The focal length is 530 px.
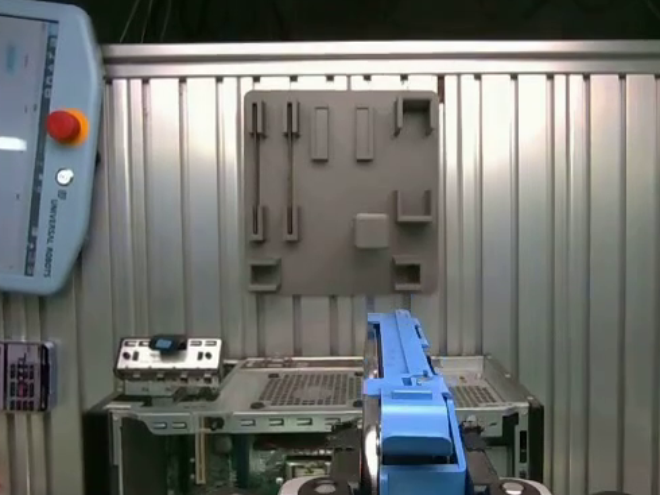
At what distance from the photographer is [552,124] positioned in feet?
1.84

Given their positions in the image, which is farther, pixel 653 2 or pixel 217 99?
pixel 653 2

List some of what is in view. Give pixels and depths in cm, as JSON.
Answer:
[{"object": "case", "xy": [274, 389], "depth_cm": 47.1}, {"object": "disk", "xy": [411, 433], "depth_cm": 12.7}]

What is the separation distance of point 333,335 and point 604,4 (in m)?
1.28

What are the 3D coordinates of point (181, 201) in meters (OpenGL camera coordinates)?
(-0.160, 0.049, -0.587)

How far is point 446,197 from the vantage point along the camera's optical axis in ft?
1.88

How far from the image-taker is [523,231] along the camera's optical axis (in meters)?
0.57

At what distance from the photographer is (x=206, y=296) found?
0.59 meters

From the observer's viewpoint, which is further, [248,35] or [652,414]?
[248,35]

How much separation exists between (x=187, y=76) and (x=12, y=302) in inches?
12.25

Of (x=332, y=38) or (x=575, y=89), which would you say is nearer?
(x=575, y=89)

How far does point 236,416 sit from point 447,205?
308mm

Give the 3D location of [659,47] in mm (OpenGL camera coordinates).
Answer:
(359, 218, -551)

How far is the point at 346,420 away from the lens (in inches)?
16.27

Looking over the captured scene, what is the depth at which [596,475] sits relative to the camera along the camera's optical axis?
578 mm

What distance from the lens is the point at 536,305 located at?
572 millimetres

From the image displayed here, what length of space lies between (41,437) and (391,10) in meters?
1.22

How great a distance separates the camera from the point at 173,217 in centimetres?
58.8
